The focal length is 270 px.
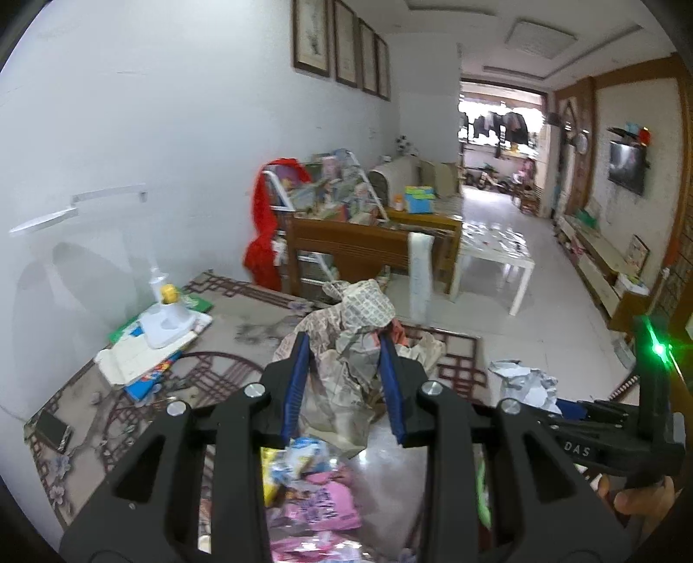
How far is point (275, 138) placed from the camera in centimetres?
109.2

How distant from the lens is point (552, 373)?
3.795ft

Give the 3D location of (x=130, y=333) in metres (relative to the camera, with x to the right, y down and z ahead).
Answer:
(-0.577, 0.165, 0.533)

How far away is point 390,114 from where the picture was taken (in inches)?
104.67

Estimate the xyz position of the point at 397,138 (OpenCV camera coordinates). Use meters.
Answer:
(0.684, -1.720, 3.097)

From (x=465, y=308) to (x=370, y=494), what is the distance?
1724 millimetres

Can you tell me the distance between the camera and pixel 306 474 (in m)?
0.28

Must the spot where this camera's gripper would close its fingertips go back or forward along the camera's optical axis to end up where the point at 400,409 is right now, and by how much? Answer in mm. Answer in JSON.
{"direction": "back", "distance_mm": 55}

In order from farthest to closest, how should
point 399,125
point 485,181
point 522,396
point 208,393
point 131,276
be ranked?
1. point 485,181
2. point 399,125
3. point 131,276
4. point 208,393
5. point 522,396

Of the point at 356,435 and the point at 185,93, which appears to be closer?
the point at 356,435

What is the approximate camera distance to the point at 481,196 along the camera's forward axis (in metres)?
4.66

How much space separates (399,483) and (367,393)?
1.000 feet

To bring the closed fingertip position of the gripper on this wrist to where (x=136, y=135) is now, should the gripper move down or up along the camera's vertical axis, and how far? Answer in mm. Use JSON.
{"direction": "up", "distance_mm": 421}

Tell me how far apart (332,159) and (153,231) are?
3.639 ft

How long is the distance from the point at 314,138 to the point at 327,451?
1488 mm

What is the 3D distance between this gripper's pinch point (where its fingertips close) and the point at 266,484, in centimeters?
29.9

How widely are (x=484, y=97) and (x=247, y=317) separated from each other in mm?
5922

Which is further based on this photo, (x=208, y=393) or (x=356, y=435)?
(x=208, y=393)

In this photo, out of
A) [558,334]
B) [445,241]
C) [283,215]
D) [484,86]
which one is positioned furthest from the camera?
[484,86]

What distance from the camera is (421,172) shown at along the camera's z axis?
2981 mm

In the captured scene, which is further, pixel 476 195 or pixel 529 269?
pixel 476 195

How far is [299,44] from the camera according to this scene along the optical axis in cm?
100.8

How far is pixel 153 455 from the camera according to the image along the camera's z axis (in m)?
0.05

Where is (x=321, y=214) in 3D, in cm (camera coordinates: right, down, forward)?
(-11.6, -28.7, 130.9)

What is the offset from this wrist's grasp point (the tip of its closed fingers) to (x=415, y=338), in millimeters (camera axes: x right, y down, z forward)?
(151, 106, 411)

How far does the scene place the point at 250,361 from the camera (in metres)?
0.51

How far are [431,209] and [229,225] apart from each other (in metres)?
1.35
